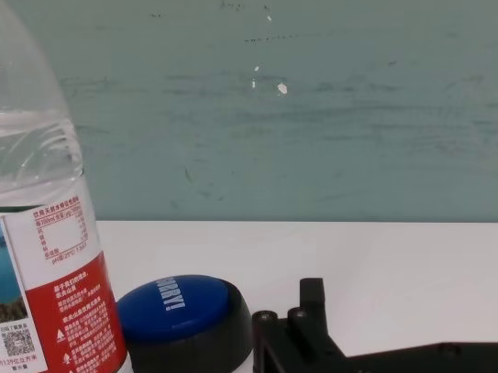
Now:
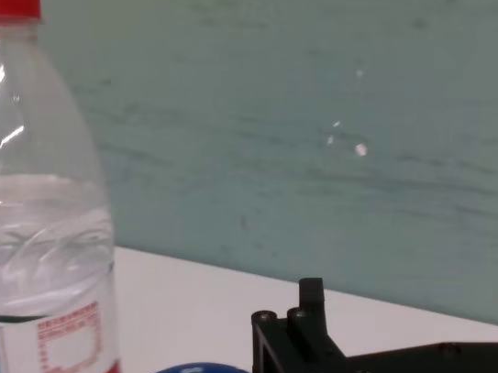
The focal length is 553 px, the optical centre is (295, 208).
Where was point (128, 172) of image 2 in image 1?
hidden
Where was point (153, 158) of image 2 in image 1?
[89, 131]
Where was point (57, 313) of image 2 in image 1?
[47, 204]
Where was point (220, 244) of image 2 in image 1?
[168, 201]
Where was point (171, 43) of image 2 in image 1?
[87, 17]
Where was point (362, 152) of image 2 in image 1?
[284, 91]
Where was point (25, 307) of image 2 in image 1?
[21, 197]
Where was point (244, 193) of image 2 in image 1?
[182, 149]
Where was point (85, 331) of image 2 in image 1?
[73, 220]
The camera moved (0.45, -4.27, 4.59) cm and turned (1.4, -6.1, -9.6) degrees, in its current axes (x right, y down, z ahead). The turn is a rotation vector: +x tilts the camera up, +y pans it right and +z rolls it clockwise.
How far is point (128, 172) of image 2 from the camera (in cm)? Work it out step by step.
Same point in image 1: hidden, so can't triangulate
Estimated depth ≈ 53.8 cm
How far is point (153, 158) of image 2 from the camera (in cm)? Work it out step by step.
Same point in image 1: (89, 131)
Lens distortion: small
With the camera's turn undone = (89, 131) rotated by (-1.4, 6.1, 9.6) degrees = (168, 120)
Shift in y = 120 − 158 = -38 px
Pixels from centre = 120 − 208 = -88 px
Depth = (focal length × move down − pixels from centre × move ahead) ÷ shift = (553 × (-4.27) − (-88) × 4.59) ÷ (-38) = (-2361.31 − (-403.92)) ÷ (-38) = -1957.39 ÷ (-38) = 51.5 cm
